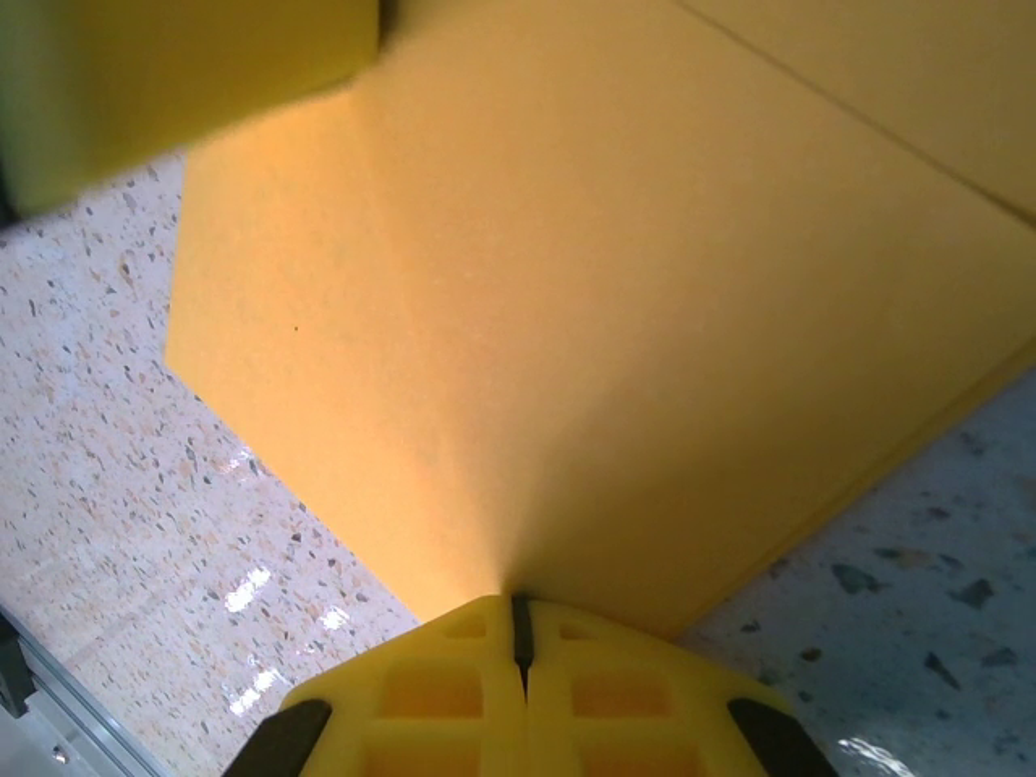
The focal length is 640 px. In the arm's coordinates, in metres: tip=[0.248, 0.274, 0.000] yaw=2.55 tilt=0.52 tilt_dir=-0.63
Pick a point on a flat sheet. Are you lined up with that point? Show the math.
Flat sheet: pixel (615, 308)
Going straight down, the gripper lands at: (529, 630)
Error right in the picture: about 0.011 m
Error up in the picture: about 0.051 m
Picture right, in the arm's axes = (cos(yaw), sin(yaw)) = (cos(2.55), sin(2.55)) = (-0.830, 0.558)
Picture up, in the arm's axes = (-sin(yaw), cos(yaw)) = (-0.558, -0.830)
Move = error right * picture right + error up * picture up = 0.011 * (-0.830, 0.558) + 0.051 * (-0.558, -0.830) = (-0.038, -0.036) m
Target = tip + move = (0.248, 0.274) + (-0.038, -0.036) = (0.210, 0.238) m
Distance to move = sqrt((-0.038)^2 + (-0.036)^2) = 0.052 m
Lined up (within 0.02 m)? 0.052 >= 0.02, so no
